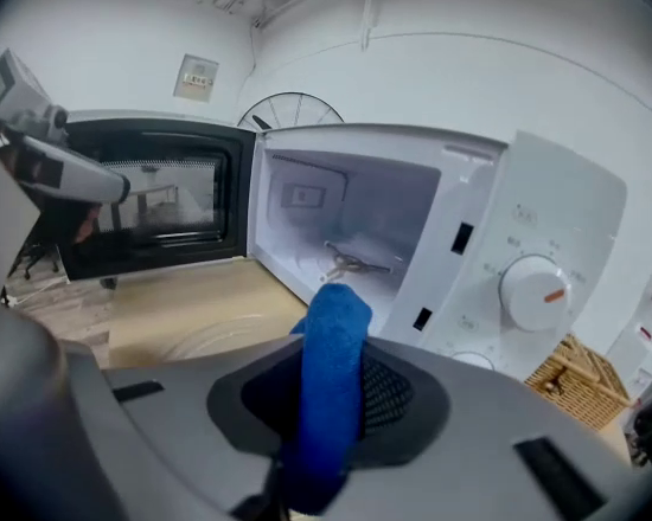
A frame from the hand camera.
In this image, the depth of the blue cloth seen at (333,358) is roughly 8.3 centimeters.
The blue cloth seen at (333,358) and the plate seen at (197,341) are 19.0 centimeters apart.
In terms of distance to the camera, between the plate seen at (197,341) and the surface at (331,407) the larger belongs to the plate seen at (197,341).
A straight line from the surface at (387,302) to the surface at (489,287) would be 17.9 centimeters long.
The estimated depth of the surface at (489,287) from the camera is 8.9 centimeters.
